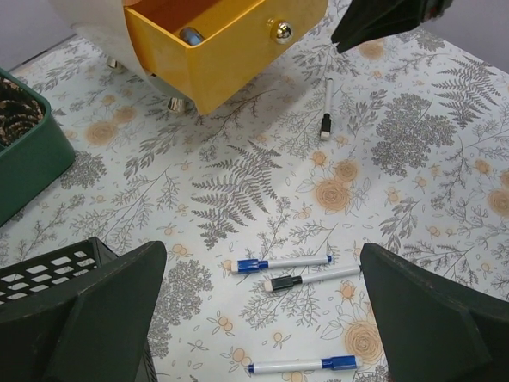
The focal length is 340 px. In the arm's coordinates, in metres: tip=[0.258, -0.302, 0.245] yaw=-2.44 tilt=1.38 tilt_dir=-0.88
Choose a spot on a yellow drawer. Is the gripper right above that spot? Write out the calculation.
Yellow drawer: pixel (210, 70)
Where the gripper would land: (251, 331)
Gap right in the image ≈ -0.047 m
Gap up in the image ≈ 0.203 m
Image right, in the arm's axes = (cos(yaw), sin(yaw)) = (cos(-2.44), sin(-2.44)) = (-0.764, -0.645)
Image up, in the arm's axes = (-sin(yaw), cos(yaw)) = (0.645, -0.764)
Move = gap right × image right + gap up × image up = -0.047 × (-0.764, -0.645) + 0.203 × (0.645, -0.764) = (0.167, -0.125) m
Goal = tip + move = (0.258, -0.302) + (0.167, -0.125) = (0.425, -0.427) m
Distance to move = √(0.167² + (-0.125)²) = 0.209 m
Lined up (within 0.02 m)? 0.209 ≥ 0.02, so no
